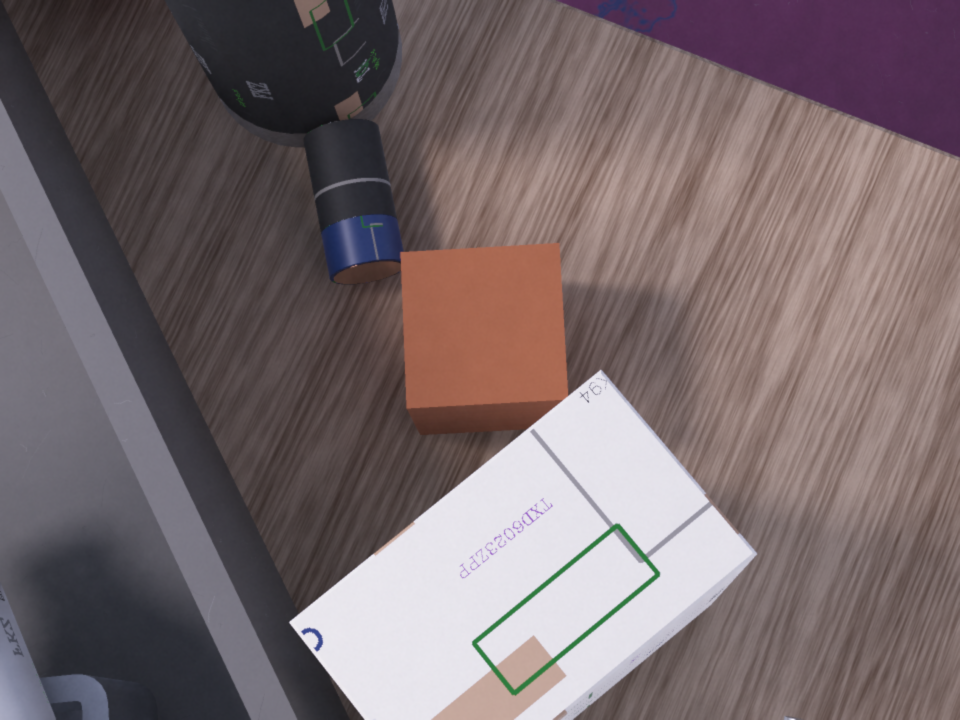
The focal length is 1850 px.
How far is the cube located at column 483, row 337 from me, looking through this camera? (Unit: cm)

57.2 cm

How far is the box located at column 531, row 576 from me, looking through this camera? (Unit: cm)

44.3 cm

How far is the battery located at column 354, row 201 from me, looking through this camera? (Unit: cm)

60.8 cm

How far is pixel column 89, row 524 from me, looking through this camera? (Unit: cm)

61.4 cm

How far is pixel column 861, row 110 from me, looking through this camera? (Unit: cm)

144.1 cm

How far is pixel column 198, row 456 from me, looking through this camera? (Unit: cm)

55.6 cm

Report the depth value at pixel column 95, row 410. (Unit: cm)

62.2 cm

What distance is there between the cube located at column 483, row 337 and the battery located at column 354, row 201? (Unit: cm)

7.2 cm

